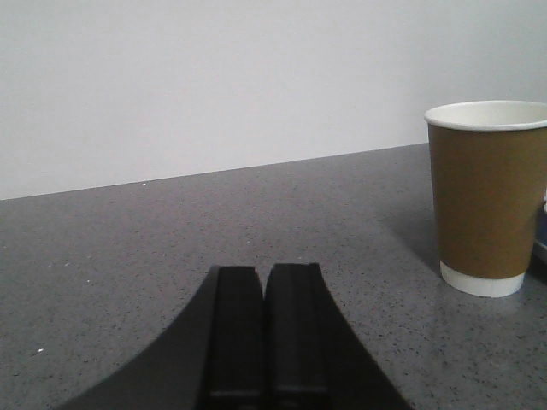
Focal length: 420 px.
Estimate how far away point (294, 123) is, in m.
0.690
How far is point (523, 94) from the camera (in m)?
0.718
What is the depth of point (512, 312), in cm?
29.8
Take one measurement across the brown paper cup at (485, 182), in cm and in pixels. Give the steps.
Actual size ≈ 14.8 cm
Endpoints: (485, 102), (485, 295)
Apparent size = 295 - 102 = 193 px
